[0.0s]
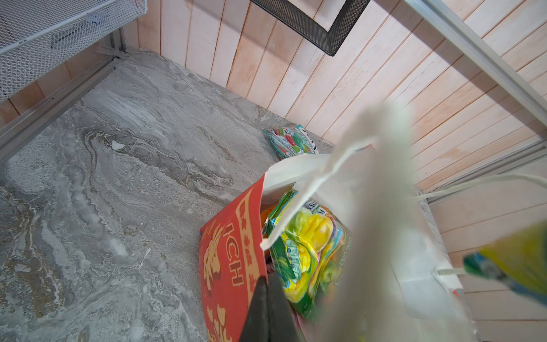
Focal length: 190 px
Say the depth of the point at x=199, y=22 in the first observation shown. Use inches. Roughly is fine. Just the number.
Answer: 18
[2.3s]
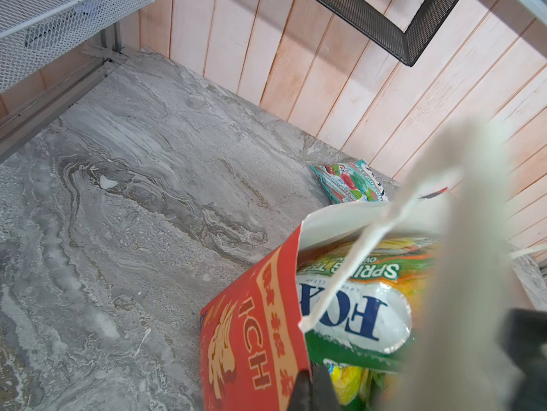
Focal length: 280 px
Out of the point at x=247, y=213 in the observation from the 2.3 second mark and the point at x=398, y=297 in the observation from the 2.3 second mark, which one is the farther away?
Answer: point at x=247, y=213 in the observation from the 2.3 second mark
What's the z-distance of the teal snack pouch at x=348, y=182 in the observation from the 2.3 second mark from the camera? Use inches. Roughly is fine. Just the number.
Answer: 21
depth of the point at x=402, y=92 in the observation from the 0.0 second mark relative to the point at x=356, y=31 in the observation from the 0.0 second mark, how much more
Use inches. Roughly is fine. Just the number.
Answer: 3
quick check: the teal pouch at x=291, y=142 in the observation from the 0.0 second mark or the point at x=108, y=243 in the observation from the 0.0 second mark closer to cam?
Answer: point at x=108, y=243 in the observation from the 0.0 second mark
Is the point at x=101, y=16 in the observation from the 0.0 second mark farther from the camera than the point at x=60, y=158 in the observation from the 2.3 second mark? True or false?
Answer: False.
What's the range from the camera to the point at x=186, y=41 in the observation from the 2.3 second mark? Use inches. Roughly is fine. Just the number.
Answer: 22
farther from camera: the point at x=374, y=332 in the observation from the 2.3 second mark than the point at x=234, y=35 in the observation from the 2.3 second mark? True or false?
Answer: False.
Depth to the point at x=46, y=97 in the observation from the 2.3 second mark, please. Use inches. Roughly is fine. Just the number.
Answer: 19
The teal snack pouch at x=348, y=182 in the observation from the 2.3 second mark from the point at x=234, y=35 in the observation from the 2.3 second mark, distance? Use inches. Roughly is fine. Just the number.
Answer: 13
